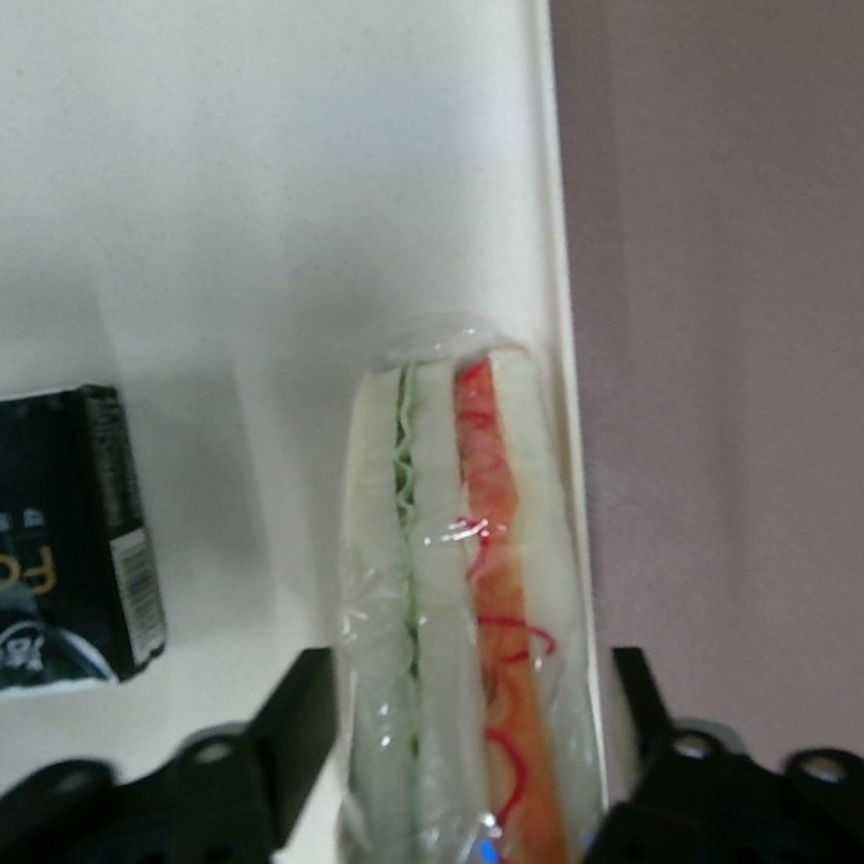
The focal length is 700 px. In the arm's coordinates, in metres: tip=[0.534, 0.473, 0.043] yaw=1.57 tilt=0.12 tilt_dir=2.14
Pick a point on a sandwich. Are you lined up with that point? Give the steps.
Sandwich: at (470, 594)
Spot straight below the gripper: (477, 671)
Error right in the image ≈ -0.001 m
Error up in the image ≈ 0.018 m
Image right, in the arm's axes = (cos(yaw), sin(yaw)) = (cos(1.57), sin(1.57)) = (0.001, 1.000)
Image up, in the arm's axes = (-sin(yaw), cos(yaw)) = (-1.000, 0.001)
Move = error right × image right + error up × image up = -0.001 × (0.001, 1.000) + 0.018 × (-1.000, 0.001) = (-0.018, -0.001) m
Target = tip + move = (0.534, 0.473) + (-0.018, -0.001) = (0.516, 0.472) m
Length of the move = √((-0.018)² + (-0.001)²) = 0.018 m
Lined up (within 0.02 m)? 0.018 < 0.02, so yes
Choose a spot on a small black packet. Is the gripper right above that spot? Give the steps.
Small black packet: at (38, 539)
Spot straight below the gripper: (477, 671)
Error right in the image ≈ -0.100 m
Error up in the image ≈ 0.031 m
Image right, in the arm's axes = (cos(yaw), sin(yaw)) = (cos(1.57), sin(1.57)) = (0.001, 1.000)
Image up, in the arm's axes = (-sin(yaw), cos(yaw)) = (-1.000, 0.001)
Move = error right × image right + error up × image up = -0.100 × (0.001, 1.000) + 0.031 × (-1.000, 0.001) = (-0.031, -0.100) m
Target = tip + move = (0.534, 0.473) + (-0.031, -0.100) = (0.503, 0.373) m
Length of the move = √((-0.031)² + (-0.100)²) = 0.105 m
Lined up (within 0.02 m)? 0.105 ≥ 0.02, so no
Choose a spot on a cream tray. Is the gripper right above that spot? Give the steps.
Cream tray: at (209, 216)
Spot straight below the gripper: (477, 671)
Error right in the image ≈ -0.068 m
Error up in the image ≈ 0.112 m
Image right, in the arm's axes = (cos(yaw), sin(yaw)) = (cos(1.57), sin(1.57)) = (0.001, 1.000)
Image up, in the arm's axes = (-sin(yaw), cos(yaw)) = (-1.000, 0.001)
Move = error right × image right + error up × image up = -0.068 × (0.001, 1.000) + 0.112 × (-1.000, 0.001) = (-0.112, -0.068) m
Target = tip + move = (0.534, 0.473) + (-0.112, -0.068) = (0.422, 0.405) m
Length of the move = √((-0.112)² + (-0.068)²) = 0.131 m
Lined up (within 0.02 m)? 0.131 ≥ 0.02, so no
